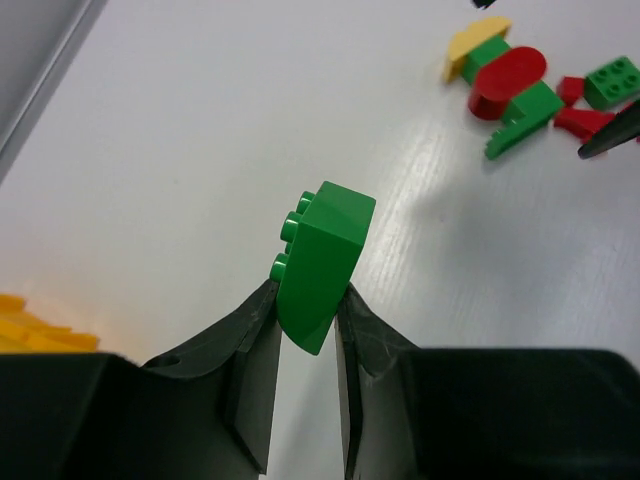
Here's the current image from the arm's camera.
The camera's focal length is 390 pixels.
Horizontal move in the image needed to bring the green lego at pixel (325, 230) to the green brick at pixel (496, 45): right.
Toward the green brick at pixel (496, 45), the green lego at pixel (325, 230) must move in the image in this vertical direction: up.
Distance to the camera of the green lego at pixel (325, 230), compared with the green brick at pixel (496, 45): closer.
